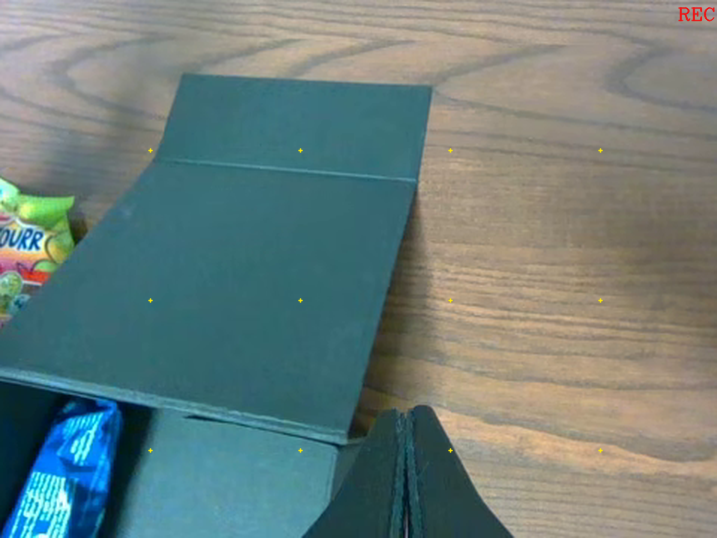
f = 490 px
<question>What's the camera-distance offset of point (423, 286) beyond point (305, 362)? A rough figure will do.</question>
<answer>3 inches</answer>
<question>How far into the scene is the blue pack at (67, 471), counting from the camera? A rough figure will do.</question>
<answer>11 inches</answer>
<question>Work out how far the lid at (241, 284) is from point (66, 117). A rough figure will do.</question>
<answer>10 inches</answer>
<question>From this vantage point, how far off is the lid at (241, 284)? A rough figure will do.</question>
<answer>11 inches</answer>
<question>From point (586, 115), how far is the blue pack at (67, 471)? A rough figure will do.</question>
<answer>15 inches</answer>
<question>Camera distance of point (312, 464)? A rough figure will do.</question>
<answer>11 inches</answer>
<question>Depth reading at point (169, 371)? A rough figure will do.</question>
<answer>10 inches</answer>
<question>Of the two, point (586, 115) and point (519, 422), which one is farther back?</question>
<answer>point (586, 115)</answer>
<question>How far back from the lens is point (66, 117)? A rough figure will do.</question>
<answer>16 inches</answer>
